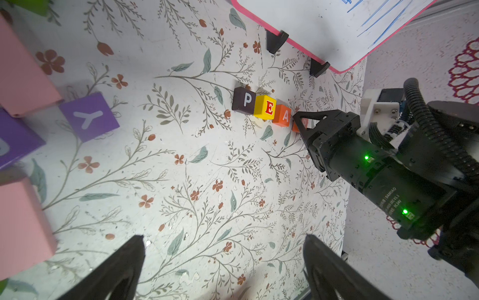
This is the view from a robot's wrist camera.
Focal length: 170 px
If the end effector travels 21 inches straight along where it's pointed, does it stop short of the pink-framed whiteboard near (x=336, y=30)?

No.

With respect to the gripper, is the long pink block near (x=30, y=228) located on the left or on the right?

Pretty sure it's left.

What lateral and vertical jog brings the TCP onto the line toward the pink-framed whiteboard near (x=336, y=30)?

Move 7.0 inches to the right and 4.9 inches up.

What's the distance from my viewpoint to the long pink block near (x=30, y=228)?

The camera is 4.8 inches from the long pink block near (x=30, y=228).

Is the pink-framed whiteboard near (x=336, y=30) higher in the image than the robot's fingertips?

Yes.

